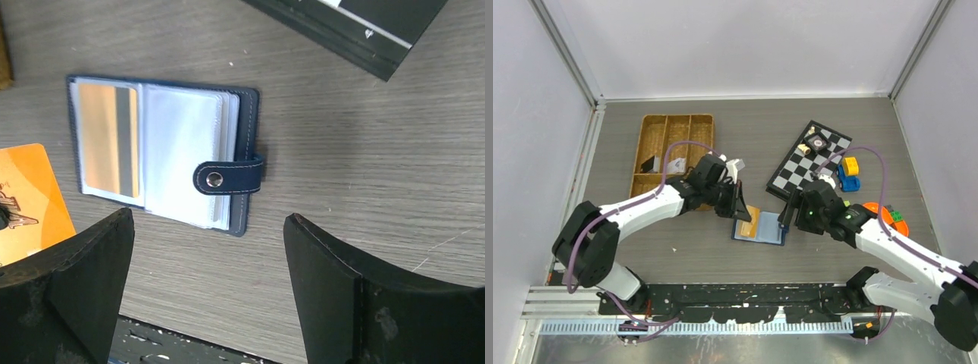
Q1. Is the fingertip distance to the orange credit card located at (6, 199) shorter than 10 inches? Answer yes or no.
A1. Yes

